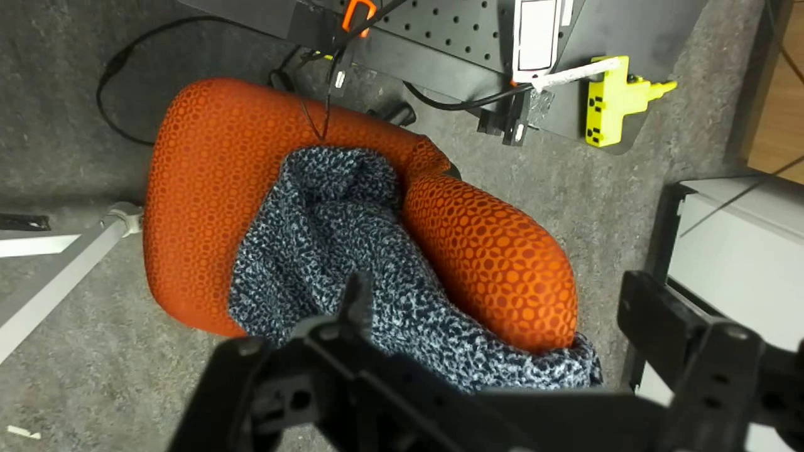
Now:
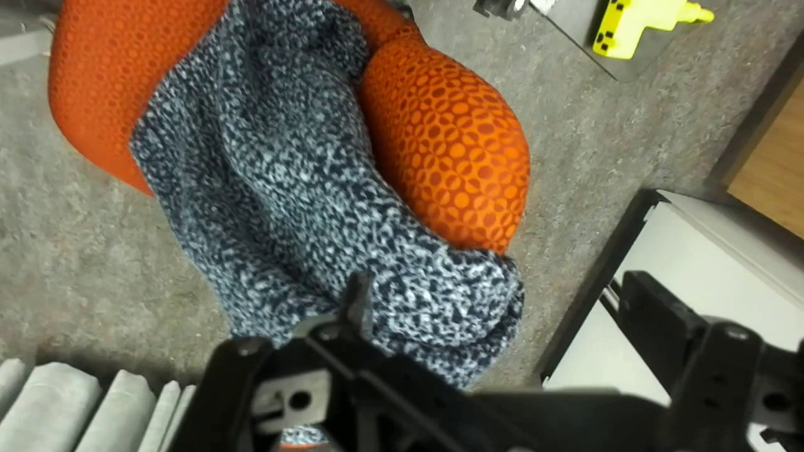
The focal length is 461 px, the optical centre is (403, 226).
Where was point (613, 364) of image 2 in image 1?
hidden
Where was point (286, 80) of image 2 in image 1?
[345, 229]
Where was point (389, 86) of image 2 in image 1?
[436, 224]
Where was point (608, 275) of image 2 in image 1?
[662, 273]
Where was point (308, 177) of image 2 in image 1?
[400, 322]
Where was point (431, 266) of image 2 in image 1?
[523, 377]
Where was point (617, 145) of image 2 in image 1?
[629, 155]
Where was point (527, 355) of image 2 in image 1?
[610, 368]
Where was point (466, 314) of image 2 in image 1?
hidden
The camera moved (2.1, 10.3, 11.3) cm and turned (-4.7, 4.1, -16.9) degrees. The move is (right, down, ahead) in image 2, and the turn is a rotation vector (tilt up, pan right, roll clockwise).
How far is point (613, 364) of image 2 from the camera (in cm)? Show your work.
In image 1: hidden, so can't triangulate
Depth ≈ 152.7 cm
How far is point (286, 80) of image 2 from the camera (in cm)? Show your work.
In image 1: (345, 229)
Lens distortion: small
Without the rotation = (345, 229) rotated by (4.7, -4.1, 16.9) degrees = (319, 169)
Disparity in y = 169 - 80 = 89 px
Pixels from centre = 169 - 226 = -57 px
Depth = (focal length × move down - pixels from centre × move ahead) / disparity = (461 × 10.3 - (-57) × 11.3) / 89 = (4748.3 - (-644.1)) / 89 = 5392.4 / 89 = 60.6 cm
